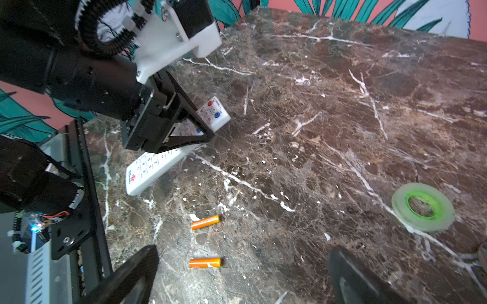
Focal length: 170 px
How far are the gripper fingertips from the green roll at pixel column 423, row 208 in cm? ~23.2 cm.
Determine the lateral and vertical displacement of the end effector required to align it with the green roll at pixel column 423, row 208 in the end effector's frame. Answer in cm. Right 21.0 cm / down 4.8 cm.
